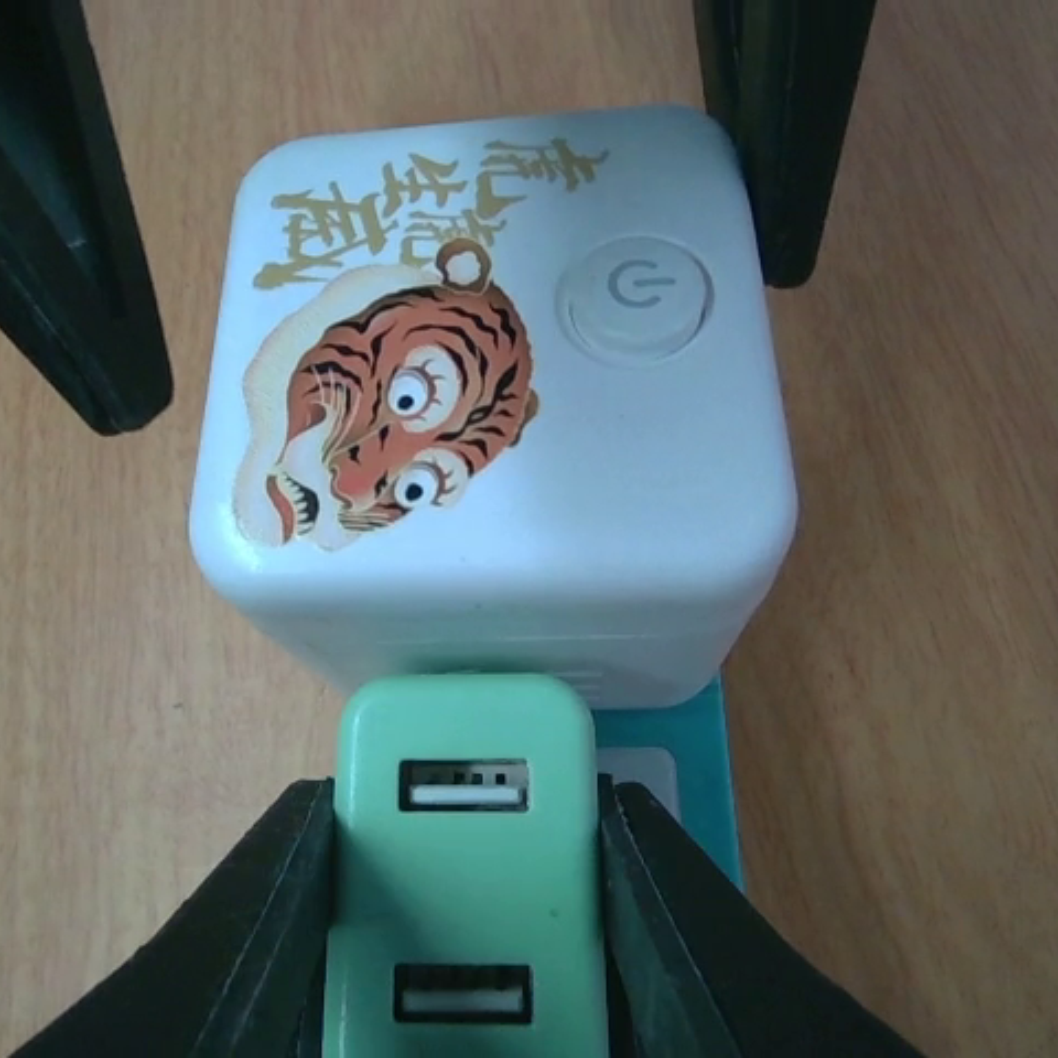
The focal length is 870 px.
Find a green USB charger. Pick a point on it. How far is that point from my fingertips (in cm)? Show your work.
Where the fingertips would meet: pixel (464, 830), depth ≈ 9.5 cm
Green USB charger: pixel (468, 915), depth ≈ 7.8 cm
Ahead = object depth − fingertip depth = 7.8 − 9.5 = -1.7 cm
Right of the fingertips ≈ 0.0 cm
Down from the fingertips ≈ 0.1 cm
Distance = √(ahead² + right² + down²) = √((-1.7)² + 0.0² + 0.1²) = 1.7 cm
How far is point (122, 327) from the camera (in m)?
0.106
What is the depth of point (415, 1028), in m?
0.075
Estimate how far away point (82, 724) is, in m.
0.175
